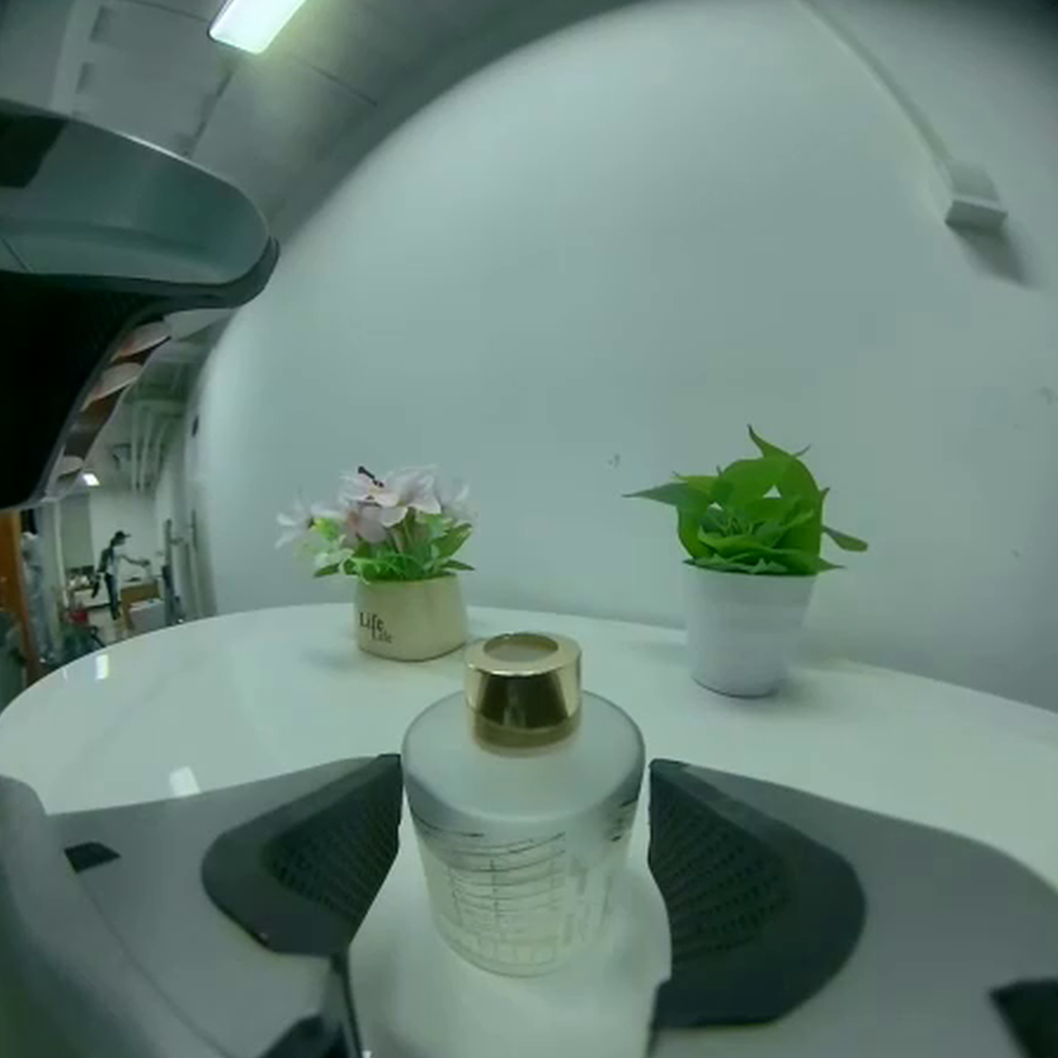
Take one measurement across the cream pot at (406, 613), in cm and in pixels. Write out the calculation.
Physical size ≈ 11.2 cm
Edges: (357, 622), (466, 616)
Apparent size = √((466 - 357)² + (622 - 616)²) = 109 px
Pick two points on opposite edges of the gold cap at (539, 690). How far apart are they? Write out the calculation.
Physical size ≈ 2.5 cm
Edges: (465, 690), (580, 690)
Apparent size = 580 - 465 = 115 px
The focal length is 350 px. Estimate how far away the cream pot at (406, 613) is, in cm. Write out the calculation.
Depth = focal length × physical size / apparent size = 350 × 11.2 / 109 = 36.0 cm
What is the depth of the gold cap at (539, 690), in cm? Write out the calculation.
Depth = focal length × physical size / apparent size = 350 × 2.5 / 115 = 7.6 cm
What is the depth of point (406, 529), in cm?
31.1
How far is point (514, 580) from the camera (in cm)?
56.5
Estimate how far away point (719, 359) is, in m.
0.365
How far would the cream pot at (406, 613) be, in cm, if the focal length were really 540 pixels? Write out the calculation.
Depth = focal length × physical size / apparent size = 540 × 11.2 / 109 = 55.5 cm
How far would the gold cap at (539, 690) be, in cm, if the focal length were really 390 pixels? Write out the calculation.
Depth = focal length × physical size / apparent size = 390 × 2.5 / 115 = 8.5 cm
